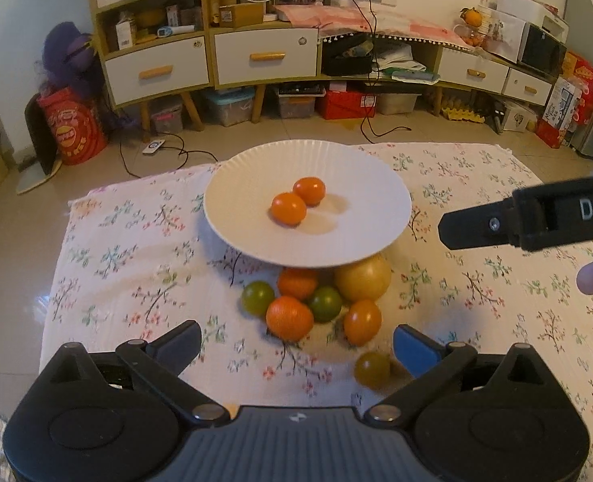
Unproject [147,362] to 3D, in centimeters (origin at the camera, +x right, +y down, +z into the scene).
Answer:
(-4.6, 3.6, 7.8)

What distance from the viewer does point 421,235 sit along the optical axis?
0.312 m

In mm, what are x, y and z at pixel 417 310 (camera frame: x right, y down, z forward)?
(112, 63, 256)

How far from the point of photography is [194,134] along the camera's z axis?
1.069m

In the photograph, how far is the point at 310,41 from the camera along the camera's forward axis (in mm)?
886

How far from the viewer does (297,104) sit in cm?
110.8

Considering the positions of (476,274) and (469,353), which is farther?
(476,274)

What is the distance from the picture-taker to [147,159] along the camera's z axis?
3.165 feet

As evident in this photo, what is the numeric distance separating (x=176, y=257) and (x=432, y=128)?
1260mm

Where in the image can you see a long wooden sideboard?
(266,57)

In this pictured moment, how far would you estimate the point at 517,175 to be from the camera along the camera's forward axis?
42.3cm

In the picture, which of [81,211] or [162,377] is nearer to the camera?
[162,377]

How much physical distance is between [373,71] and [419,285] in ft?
3.397

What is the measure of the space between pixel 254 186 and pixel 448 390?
0.974 feet

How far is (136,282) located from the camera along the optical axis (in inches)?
10.29

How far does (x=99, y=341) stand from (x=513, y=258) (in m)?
0.453

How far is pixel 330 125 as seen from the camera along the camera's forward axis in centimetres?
112.3

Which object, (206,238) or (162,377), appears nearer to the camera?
(162,377)
